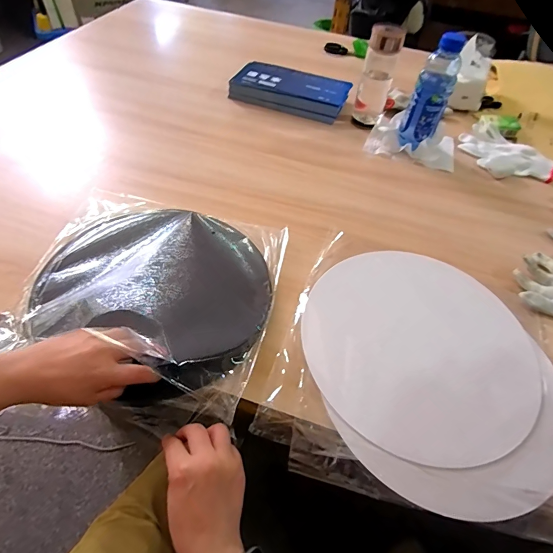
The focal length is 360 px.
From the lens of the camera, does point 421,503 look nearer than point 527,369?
Yes

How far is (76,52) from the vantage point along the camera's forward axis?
0.92 metres

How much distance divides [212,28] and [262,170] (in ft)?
2.19

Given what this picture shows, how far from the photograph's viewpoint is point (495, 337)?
0.48 metres

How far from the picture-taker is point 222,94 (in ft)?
2.84

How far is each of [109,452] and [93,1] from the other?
2.39 m

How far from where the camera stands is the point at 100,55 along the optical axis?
917 millimetres

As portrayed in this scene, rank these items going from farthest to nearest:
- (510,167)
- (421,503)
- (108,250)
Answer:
(510,167) → (108,250) → (421,503)

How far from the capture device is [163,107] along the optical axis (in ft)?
2.67

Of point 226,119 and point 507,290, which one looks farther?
point 226,119

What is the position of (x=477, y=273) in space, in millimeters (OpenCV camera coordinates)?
(323, -5, 584)

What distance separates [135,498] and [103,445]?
0.63 meters

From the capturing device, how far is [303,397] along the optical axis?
0.42 metres

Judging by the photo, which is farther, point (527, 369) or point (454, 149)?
point (454, 149)

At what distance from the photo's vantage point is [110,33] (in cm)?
101.4

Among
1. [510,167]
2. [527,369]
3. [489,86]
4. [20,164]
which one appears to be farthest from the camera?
[489,86]

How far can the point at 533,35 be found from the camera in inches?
43.36

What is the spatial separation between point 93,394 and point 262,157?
551 millimetres

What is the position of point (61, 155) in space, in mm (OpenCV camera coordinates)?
(-395, -223, 666)

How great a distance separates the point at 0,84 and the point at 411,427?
3.439 ft

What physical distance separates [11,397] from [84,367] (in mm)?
62

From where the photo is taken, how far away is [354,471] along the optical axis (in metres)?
0.38

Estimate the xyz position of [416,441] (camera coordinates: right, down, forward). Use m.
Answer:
(0.155, 0.182, 0.402)
